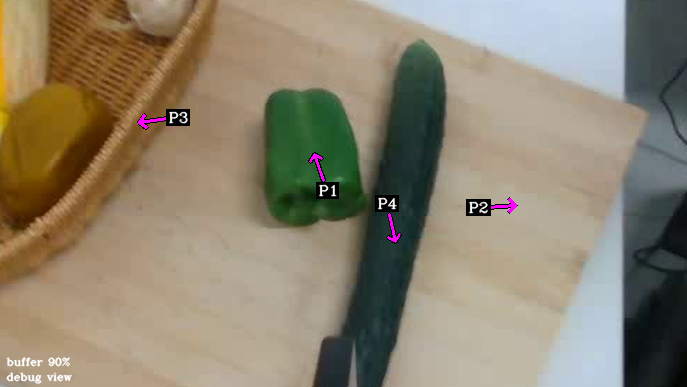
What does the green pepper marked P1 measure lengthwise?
Somewhere around 8.5 cm.
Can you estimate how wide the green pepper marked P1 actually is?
I'd say 5.8 cm.
